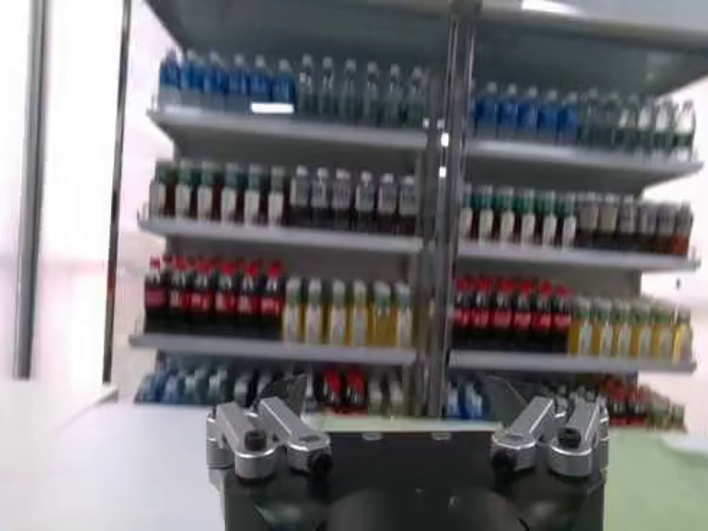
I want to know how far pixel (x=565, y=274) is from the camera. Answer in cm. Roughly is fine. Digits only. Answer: 128
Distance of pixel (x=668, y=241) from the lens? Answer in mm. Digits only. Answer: 1155
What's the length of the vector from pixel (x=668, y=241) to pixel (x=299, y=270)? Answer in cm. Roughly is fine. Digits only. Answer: 93
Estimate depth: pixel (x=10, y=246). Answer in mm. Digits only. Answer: 1684
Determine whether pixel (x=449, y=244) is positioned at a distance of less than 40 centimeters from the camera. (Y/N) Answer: N
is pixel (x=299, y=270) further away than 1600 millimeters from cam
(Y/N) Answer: N
